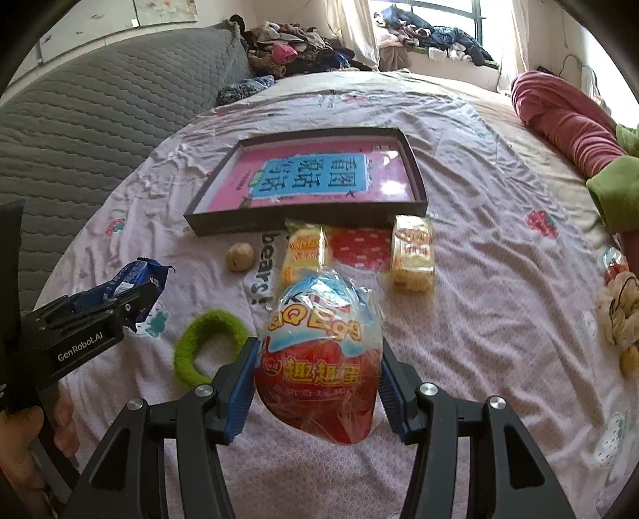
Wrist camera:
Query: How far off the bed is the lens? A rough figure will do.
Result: 17 centimetres
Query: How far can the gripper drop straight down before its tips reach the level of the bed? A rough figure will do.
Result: 5 centimetres
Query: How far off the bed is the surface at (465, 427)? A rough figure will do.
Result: 9 centimetres
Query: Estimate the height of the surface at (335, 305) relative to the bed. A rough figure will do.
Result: 9 centimetres
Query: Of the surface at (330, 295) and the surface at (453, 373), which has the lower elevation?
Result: the surface at (453, 373)
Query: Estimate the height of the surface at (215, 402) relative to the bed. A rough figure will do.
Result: 10 centimetres
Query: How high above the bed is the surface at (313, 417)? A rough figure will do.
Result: 8 centimetres
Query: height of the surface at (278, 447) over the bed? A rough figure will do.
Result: 0 centimetres
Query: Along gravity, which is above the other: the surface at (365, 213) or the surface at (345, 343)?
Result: the surface at (345, 343)
